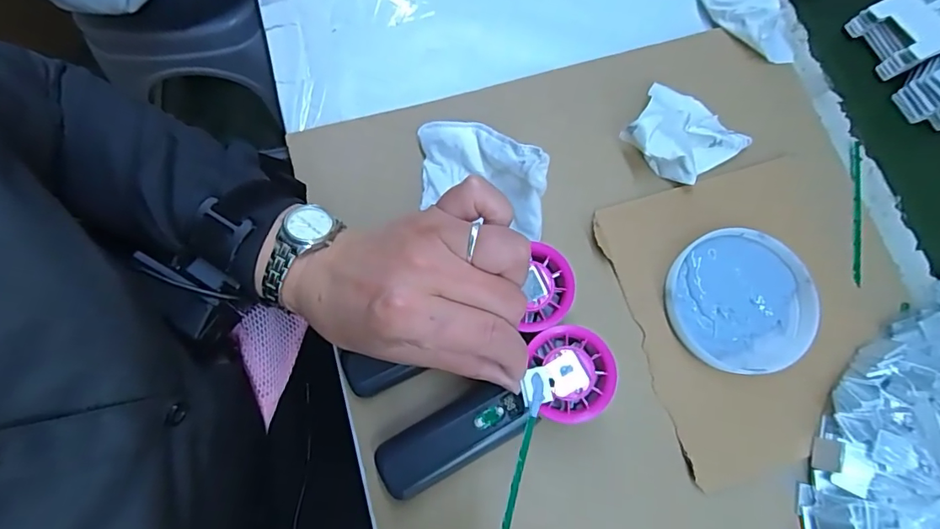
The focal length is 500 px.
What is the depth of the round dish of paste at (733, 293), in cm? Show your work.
Edge pixels: (664, 301), (819, 301)
True size: about 11.1 cm
Size in pixels = 819 - 664 = 155 px
Distance = focal length * true size / size in pixels = 500 * 11.1 / 155 = 35.8 cm
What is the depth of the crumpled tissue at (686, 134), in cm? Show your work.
Edge pixels: (649, 88), (740, 153)
True size: about 8.4 cm
Size in pixels = sqrt((740 - 649)^2 + (153 - 88)^2) = 112 px
Distance = focal length * true size / size in pixels = 500 * 8.4 / 112 = 37.5 cm
